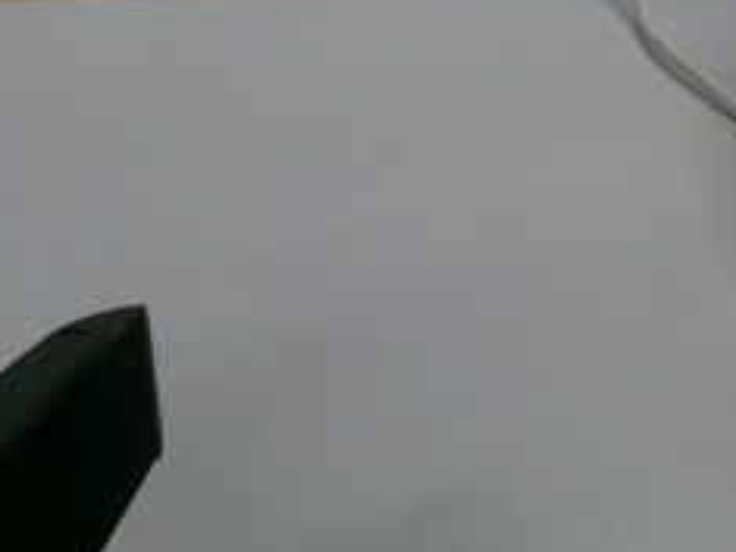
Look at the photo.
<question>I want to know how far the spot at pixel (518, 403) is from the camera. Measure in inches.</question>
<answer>Roughly 7.9 inches.</answer>
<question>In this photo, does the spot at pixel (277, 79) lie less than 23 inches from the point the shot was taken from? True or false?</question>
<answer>true</answer>
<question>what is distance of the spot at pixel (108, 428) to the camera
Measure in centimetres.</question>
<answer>Looks like 8.0 centimetres.</answer>
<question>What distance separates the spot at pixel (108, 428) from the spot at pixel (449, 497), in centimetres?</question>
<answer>They're about 11.7 centimetres apart.</answer>
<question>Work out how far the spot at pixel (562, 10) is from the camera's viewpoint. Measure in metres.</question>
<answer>I'd estimate 0.438 metres.</answer>
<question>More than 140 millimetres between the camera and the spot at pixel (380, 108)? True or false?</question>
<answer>true</answer>
